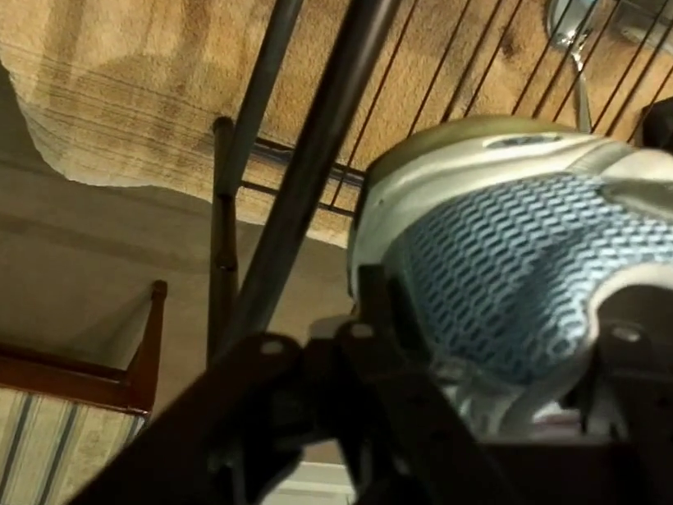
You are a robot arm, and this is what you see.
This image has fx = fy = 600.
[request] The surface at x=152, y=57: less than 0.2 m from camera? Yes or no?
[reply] No
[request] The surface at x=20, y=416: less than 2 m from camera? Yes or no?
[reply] Yes
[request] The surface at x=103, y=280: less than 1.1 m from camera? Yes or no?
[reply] No
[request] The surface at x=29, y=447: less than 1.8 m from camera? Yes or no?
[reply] Yes
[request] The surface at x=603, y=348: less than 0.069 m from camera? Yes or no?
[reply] No
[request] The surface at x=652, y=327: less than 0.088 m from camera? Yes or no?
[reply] No
